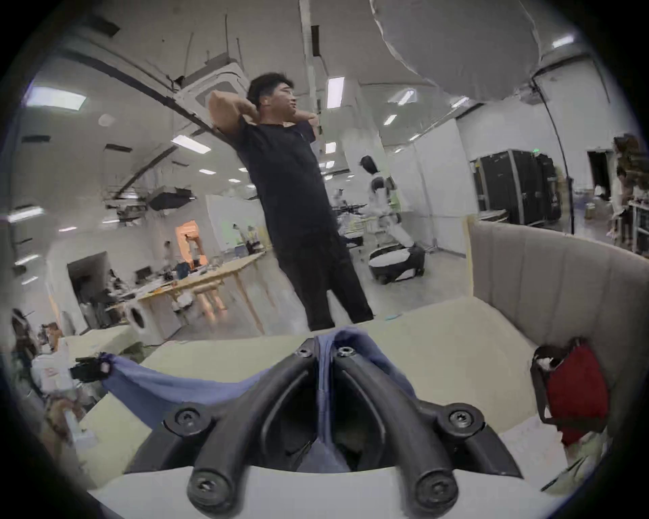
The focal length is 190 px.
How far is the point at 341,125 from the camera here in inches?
196.78

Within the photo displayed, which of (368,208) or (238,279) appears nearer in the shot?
(238,279)

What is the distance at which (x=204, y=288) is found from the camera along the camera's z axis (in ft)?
9.141

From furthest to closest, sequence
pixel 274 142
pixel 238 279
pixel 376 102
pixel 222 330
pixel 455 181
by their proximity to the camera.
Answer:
pixel 376 102 → pixel 222 330 → pixel 455 181 → pixel 238 279 → pixel 274 142

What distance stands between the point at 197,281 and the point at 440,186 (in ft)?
10.592

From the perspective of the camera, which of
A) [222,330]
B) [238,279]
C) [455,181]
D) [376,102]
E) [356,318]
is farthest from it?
[376,102]

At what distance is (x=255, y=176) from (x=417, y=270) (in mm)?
2066

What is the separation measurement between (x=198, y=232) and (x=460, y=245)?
25.657ft

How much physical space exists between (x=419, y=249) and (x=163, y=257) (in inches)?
318.10

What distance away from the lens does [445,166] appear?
1.991 meters

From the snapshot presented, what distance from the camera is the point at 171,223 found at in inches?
229.20

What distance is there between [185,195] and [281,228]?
728.4 cm

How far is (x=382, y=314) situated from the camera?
169.3 centimetres

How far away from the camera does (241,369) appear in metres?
0.693

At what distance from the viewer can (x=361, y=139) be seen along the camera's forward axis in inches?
197.53

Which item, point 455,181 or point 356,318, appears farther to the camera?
point 455,181

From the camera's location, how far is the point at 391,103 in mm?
5029

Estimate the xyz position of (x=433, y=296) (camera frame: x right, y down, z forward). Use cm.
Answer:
(106.6, 35.6, 167.2)

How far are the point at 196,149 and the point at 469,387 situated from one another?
17.624ft

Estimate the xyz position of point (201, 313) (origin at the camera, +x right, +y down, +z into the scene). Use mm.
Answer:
(-2247, 982, 2947)

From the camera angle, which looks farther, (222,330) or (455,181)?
(222,330)

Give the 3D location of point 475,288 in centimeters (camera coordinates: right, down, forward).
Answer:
(69.9, 13.4, 70.5)

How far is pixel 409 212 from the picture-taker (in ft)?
11.024
